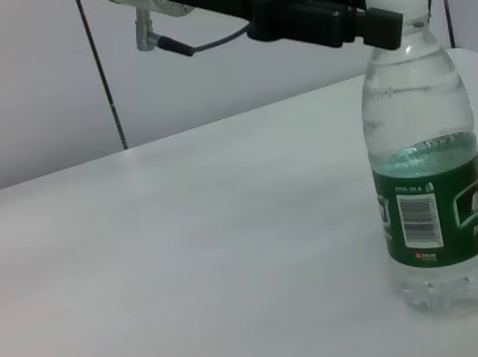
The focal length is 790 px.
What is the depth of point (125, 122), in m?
0.874
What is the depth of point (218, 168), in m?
0.749
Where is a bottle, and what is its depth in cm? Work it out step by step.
Pixel: (417, 103)
Endpoints: (369, 155), (475, 135)
Span in the image = sqrt((475 - 369)^2 + (155 - 135)^2) = 108 px
True span ≈ 5.9 cm
Depth = focal length * true span / span in the image = 790 * 5.9 / 108 = 43.2 cm
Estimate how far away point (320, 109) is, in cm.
85.2
